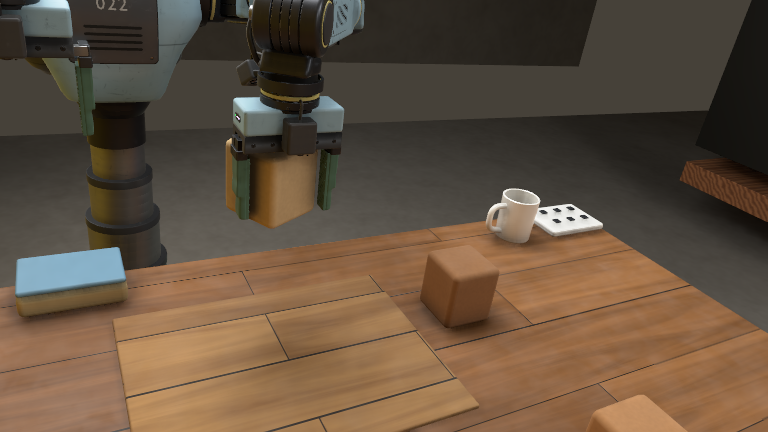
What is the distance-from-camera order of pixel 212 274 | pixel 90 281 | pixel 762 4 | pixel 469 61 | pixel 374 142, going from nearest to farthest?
pixel 90 281, pixel 212 274, pixel 762 4, pixel 374 142, pixel 469 61

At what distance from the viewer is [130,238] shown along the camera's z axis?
1.174 metres

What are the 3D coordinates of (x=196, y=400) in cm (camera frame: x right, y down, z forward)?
(-21.0, 20.7, 65.2)

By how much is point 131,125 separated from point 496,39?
20.433 feet

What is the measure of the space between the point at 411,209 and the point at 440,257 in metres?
2.266

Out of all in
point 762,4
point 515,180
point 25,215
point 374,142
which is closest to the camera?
point 25,215

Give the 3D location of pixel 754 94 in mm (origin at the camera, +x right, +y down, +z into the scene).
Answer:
(1909, -626, 2997)

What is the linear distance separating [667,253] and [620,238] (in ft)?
0.782

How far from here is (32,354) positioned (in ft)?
2.261

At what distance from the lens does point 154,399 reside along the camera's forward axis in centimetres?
64.6

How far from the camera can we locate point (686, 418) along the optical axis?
73.6cm

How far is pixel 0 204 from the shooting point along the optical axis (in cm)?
260.0

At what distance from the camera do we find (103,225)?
45.44 inches

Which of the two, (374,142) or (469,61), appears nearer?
(374,142)

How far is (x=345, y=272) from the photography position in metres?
0.936

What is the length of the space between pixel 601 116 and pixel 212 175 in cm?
376.6

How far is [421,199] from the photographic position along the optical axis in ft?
10.599

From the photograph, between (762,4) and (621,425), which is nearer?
(621,425)

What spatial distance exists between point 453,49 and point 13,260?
525.7 cm

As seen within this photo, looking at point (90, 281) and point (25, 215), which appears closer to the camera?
point (90, 281)

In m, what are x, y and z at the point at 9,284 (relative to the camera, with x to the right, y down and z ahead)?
(-1.358, 0.248, 2.109)

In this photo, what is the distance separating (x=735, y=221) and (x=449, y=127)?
6.623 feet

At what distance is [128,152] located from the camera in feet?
3.665
